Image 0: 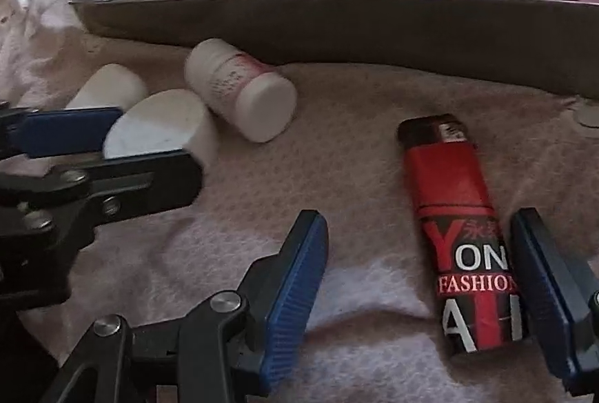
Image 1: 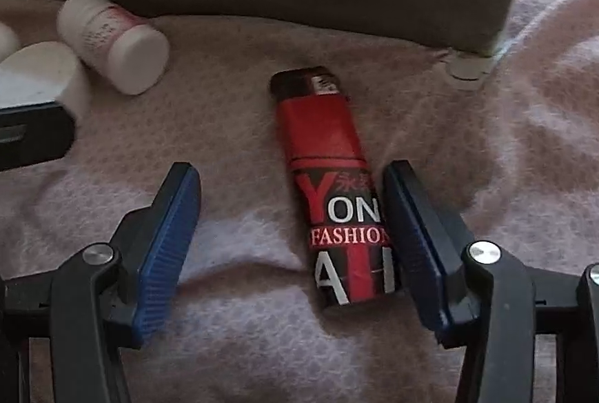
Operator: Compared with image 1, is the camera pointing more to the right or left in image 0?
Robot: Left
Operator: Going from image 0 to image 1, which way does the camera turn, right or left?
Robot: Right
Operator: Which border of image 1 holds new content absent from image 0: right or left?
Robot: Right
